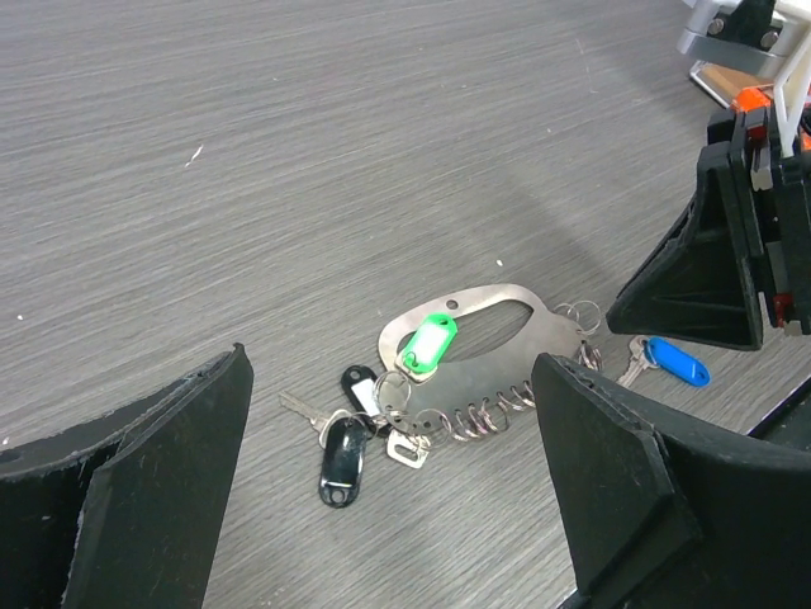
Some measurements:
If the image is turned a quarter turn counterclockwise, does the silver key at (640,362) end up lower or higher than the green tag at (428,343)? higher
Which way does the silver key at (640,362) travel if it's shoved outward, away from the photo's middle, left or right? right
